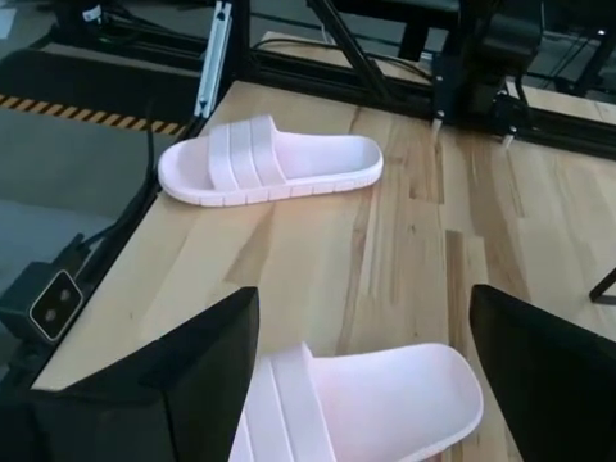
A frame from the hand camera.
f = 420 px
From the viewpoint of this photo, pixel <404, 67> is 70.8 centimetres away.
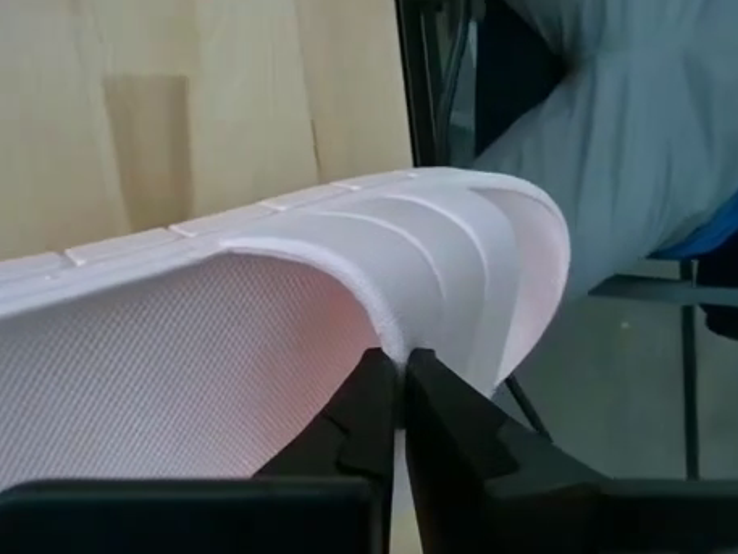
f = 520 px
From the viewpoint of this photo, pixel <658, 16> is 55.1 centimetres away.
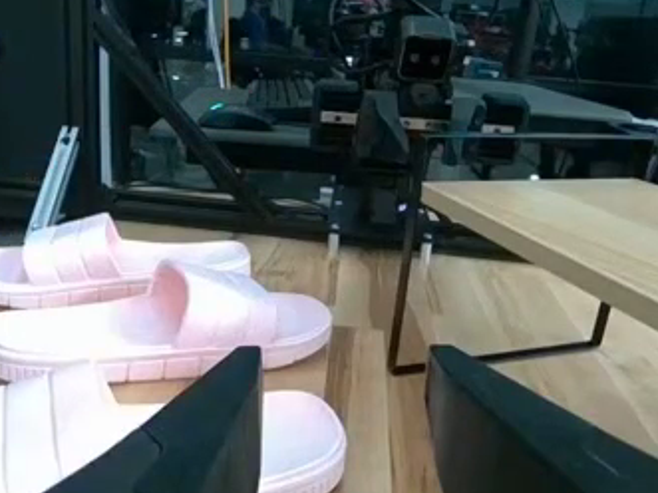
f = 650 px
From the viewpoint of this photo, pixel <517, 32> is 153.2 centimetres away.
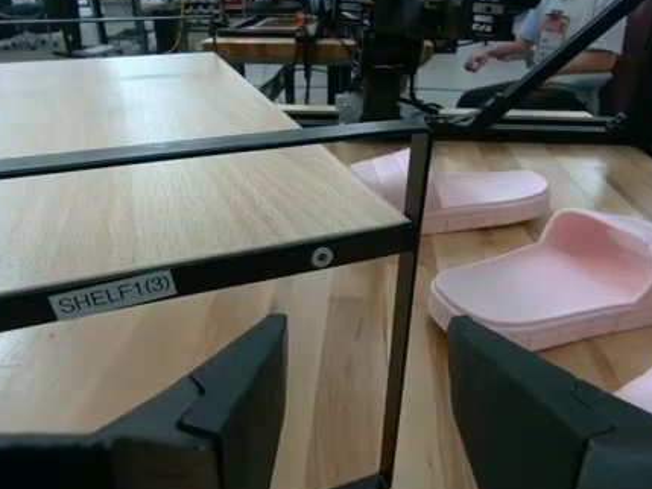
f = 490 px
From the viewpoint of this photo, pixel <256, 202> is 18.5 centimetres away.
